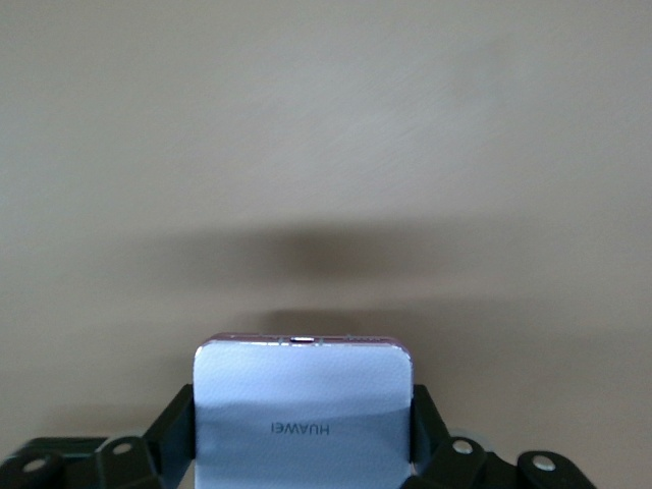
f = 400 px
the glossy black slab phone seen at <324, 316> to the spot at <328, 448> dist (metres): Not in the image.
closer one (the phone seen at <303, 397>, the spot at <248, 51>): phone seen at <303, 397>
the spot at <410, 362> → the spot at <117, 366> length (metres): 0.163
